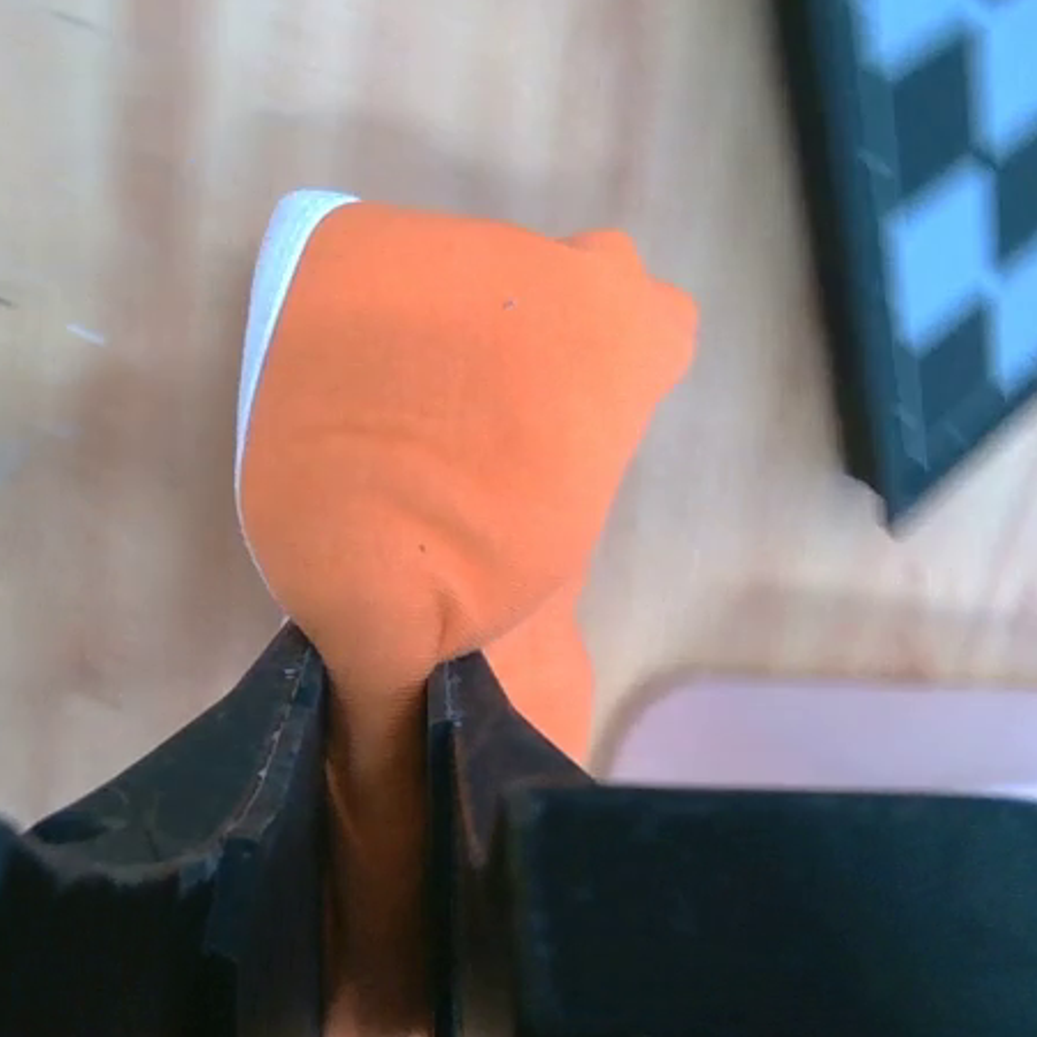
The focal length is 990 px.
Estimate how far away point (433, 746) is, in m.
0.096
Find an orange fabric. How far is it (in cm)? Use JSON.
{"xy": [479, 359], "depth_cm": 12.7}
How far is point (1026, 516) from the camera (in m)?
0.363
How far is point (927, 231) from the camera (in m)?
0.244
